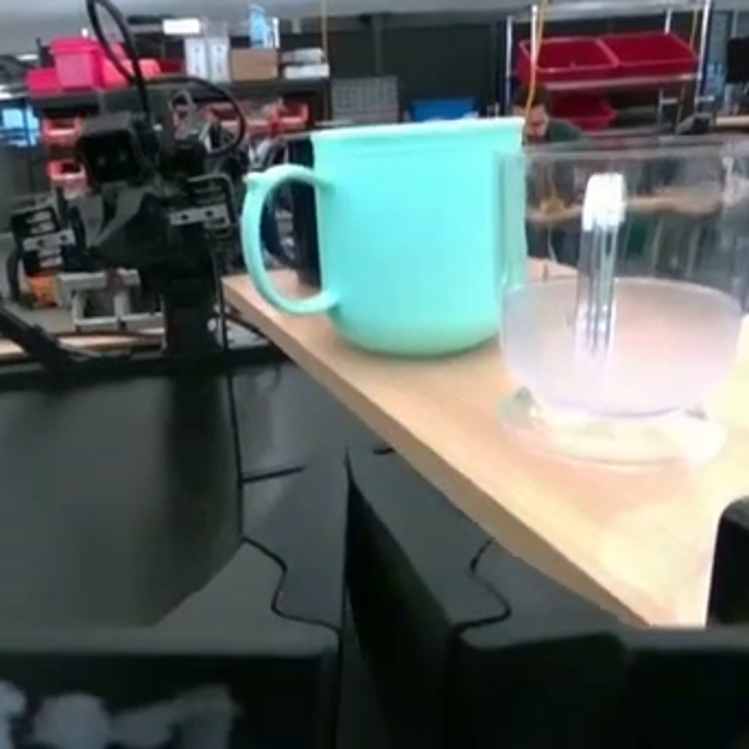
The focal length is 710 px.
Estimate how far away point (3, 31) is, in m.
3.968
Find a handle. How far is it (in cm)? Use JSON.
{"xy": [260, 182], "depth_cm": 26.3}
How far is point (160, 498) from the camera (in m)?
0.511
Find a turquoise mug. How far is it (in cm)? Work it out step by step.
Location: (415, 182)
Endpoints: (377, 127), (391, 352)
Size in the image = √((391 − 377)² + (352 − 127)²) = 225 px
Real size ≈ 8.6 cm
Depth = focal length × real size / size in the image = 710 × 8.6 / 225 = 27.1 cm
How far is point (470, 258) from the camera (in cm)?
27.3
